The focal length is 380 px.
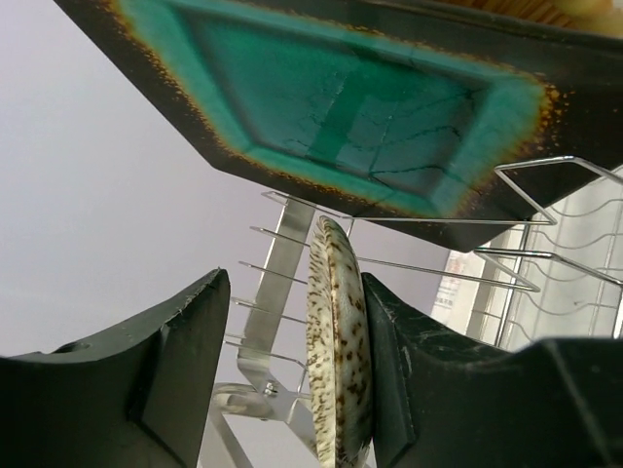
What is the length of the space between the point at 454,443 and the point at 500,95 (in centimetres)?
9.9

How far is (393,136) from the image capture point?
0.551 feet

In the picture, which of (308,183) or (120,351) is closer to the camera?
(120,351)

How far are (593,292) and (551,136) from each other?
0.416 metres

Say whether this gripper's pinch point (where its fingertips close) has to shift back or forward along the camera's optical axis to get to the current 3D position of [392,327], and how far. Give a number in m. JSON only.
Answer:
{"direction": "back", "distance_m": 0.059}

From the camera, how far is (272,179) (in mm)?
302

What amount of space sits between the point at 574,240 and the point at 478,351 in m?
0.500

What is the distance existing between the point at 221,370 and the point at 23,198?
0.923 ft

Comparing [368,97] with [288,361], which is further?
[288,361]

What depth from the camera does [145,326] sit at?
0.295 ft

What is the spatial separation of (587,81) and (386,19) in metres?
0.053

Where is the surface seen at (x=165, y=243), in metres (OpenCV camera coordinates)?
(-0.158, 0.006, 0.436)

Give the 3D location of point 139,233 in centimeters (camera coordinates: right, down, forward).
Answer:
(-18.4, -0.5, 42.6)

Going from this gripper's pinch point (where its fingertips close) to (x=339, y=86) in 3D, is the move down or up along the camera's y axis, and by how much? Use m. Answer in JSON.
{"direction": "up", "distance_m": 0.076}

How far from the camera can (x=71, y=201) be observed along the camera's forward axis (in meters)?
0.397

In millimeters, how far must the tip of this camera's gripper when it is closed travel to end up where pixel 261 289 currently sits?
176

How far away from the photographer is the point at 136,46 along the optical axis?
179 millimetres

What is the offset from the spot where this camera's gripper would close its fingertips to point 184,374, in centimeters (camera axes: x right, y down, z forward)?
(-2.6, 1.9, -5.0)

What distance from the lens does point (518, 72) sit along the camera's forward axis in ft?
0.334

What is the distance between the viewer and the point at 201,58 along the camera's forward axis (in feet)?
0.568

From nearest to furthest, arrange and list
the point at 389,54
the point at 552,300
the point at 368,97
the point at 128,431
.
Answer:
1. the point at 128,431
2. the point at 389,54
3. the point at 368,97
4. the point at 552,300

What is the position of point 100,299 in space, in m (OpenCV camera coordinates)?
(-0.223, 0.068, 0.415)

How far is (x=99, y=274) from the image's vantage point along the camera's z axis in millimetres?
414

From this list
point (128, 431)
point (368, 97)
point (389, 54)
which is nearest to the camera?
point (128, 431)

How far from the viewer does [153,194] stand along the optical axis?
42.9 cm

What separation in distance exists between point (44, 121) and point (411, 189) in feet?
1.231
